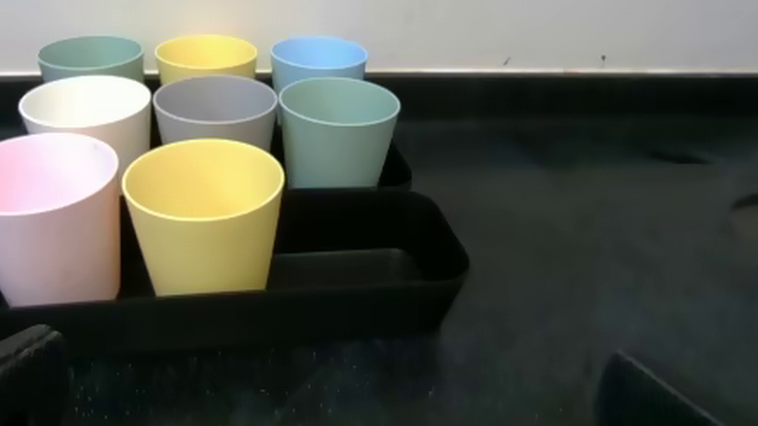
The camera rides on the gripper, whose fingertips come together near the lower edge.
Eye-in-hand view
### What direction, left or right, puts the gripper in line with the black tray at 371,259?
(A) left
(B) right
B

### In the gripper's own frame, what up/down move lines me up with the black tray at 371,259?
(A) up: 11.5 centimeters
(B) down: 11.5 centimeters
B

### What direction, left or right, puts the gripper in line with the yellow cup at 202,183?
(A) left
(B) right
A

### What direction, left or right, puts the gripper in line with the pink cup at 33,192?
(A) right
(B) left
B

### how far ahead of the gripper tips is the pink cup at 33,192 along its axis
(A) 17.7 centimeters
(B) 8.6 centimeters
A

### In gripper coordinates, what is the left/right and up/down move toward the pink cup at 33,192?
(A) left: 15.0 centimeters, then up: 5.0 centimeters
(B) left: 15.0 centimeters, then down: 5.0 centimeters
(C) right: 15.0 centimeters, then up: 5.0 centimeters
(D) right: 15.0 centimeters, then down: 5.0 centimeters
B

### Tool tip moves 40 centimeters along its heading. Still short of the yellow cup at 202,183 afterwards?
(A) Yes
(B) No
B

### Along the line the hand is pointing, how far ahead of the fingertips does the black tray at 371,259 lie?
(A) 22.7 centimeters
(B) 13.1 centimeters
A

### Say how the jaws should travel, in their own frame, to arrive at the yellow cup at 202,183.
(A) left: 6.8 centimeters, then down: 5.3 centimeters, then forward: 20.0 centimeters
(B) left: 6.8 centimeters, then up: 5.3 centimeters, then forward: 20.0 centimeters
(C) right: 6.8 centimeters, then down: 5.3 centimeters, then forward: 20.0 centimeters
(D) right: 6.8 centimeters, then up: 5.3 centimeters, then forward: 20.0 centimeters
A

